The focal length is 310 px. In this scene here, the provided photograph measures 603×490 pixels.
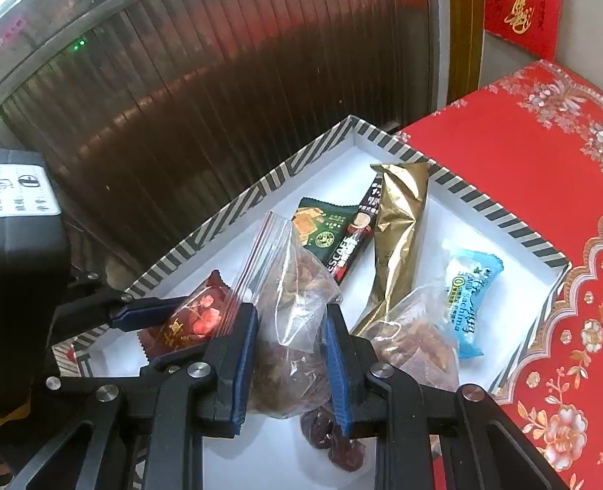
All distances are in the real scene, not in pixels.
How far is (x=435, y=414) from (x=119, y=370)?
0.817 ft

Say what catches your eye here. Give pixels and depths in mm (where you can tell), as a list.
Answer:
- gold packet (401, 234): 187 mm
- dark red snack packet (193, 323): 168 mm
- red floral tablecloth (589, 239)
- blue candy (470, 299): 163 mm

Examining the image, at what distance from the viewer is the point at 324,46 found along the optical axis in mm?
399

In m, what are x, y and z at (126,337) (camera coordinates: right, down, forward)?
(-0.153, 0.082, 0.228)

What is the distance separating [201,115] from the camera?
1.273ft

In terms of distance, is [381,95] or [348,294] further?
[381,95]

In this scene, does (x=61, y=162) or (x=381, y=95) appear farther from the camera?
(x=381, y=95)

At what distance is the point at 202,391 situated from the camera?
0.070m

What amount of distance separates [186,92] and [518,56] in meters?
0.622

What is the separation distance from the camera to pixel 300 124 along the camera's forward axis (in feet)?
1.621

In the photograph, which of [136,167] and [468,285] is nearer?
[468,285]

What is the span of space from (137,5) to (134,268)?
0.450 m

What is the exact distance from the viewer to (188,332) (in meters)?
0.166

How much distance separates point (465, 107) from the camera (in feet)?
0.968

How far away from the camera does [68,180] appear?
13.01 inches

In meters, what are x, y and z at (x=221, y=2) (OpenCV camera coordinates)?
(-0.096, -0.302, 0.281)

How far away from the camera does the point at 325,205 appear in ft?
0.810

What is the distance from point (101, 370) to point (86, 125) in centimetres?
29.8
